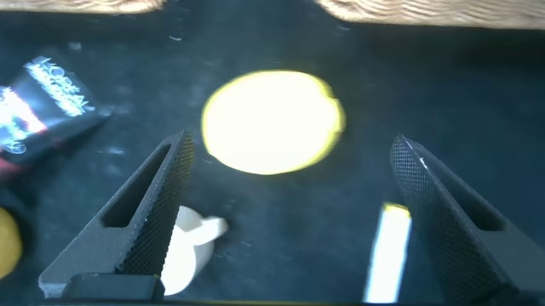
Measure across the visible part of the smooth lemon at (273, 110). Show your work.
Real size ~ 5.8 cm
Edge pixels: (273, 70), (273, 174)
Size in pixels = 174 - 70 = 104 px
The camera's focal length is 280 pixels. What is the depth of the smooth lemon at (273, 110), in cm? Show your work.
Distance = focal length * real size / size in pixels = 280 * 5.8 / 104 = 15.6 cm
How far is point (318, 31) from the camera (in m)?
0.186
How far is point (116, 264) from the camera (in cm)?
6.7
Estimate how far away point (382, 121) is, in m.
0.185
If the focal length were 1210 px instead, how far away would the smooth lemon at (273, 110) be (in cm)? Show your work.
Distance = focal length * real size / size in pixels = 1210 * 5.8 / 104 = 67.5 cm
